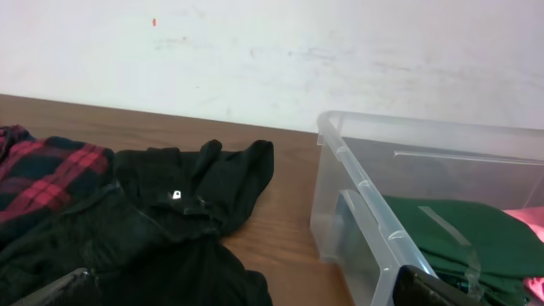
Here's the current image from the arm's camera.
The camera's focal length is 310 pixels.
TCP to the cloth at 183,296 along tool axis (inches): 3.4
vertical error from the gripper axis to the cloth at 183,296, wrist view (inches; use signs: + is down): +4.0
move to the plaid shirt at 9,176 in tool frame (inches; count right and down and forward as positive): [-9.5, +2.9, +8.6]
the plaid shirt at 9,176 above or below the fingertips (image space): above
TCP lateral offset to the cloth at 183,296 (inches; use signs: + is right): -1.5
